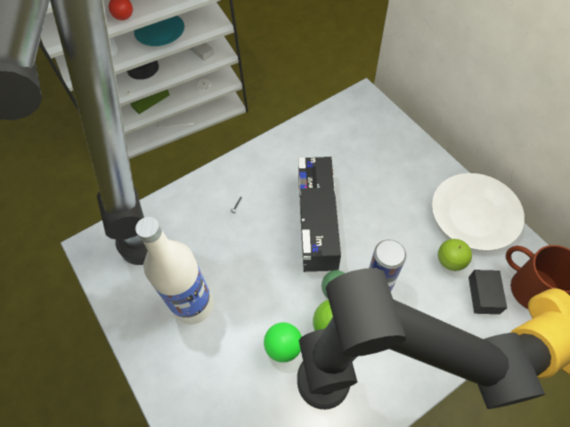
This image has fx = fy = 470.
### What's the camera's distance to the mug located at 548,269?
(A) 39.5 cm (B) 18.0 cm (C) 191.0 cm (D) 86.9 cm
D

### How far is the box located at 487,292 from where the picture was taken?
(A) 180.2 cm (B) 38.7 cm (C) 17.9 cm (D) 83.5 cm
D

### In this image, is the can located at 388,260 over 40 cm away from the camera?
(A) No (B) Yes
B

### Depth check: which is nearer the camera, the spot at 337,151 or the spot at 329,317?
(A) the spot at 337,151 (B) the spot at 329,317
B

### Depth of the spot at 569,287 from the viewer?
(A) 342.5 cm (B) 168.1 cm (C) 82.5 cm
C

